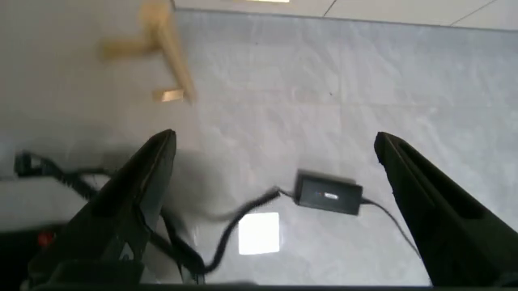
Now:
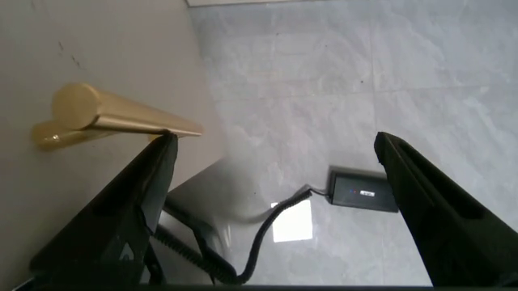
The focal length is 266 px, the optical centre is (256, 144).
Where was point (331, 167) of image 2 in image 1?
[299, 171]
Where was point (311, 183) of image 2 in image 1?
[279, 185]
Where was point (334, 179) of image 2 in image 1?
[301, 181]
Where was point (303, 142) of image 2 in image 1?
[274, 146]
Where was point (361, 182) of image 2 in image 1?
[326, 185]
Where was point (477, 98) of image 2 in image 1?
[427, 117]
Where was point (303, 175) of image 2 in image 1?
[273, 176]
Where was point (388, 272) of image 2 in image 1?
[346, 273]
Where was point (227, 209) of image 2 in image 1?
[197, 207]
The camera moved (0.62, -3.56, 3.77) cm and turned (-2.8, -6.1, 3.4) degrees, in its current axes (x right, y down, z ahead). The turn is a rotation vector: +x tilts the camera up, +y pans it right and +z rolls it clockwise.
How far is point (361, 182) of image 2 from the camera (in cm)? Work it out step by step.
Match in image 1: (326, 185)
Lens distortion: small
Corrected for the turn = (326, 185) rotated by (2.8, 6.1, -3.4) degrees = (359, 168)
Shift in y = 168 - 182 = -14 px
Pixels from centre = 168 - 144 = 24 px
Depth = (focal length · move down - pixels from centre · move ahead) / shift = (266 · (-3.56) - 24 · 3.77) / (-14) = (-946.96 - 90.48) / (-14) = -1037.44 / (-14) = 74.1 cm
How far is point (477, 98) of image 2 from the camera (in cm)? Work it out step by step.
Match in image 1: (427, 117)
Lens distortion: small
Corrected for the turn = (427, 117) rotated by (2.8, 6.1, -3.4) degrees = (469, 89)
Shift in y = 89 - 98 = -9 px, too small to triangulate
Depth by eye ≈ 80.4 cm
